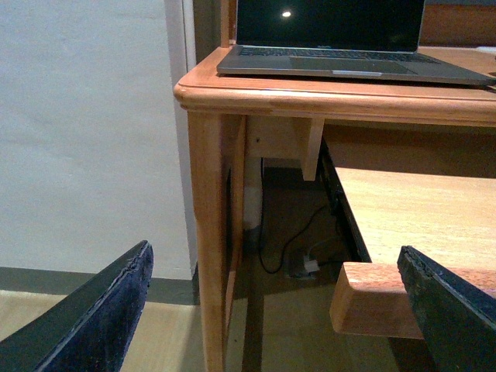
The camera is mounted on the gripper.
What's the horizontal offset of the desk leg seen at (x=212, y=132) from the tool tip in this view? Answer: 4.6 centimetres left
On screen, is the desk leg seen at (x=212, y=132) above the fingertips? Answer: yes
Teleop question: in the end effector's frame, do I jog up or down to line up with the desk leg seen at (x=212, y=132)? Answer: down
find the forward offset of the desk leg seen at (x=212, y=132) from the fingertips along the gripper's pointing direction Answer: about 24.3 centimetres
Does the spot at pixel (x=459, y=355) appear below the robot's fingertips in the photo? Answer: yes
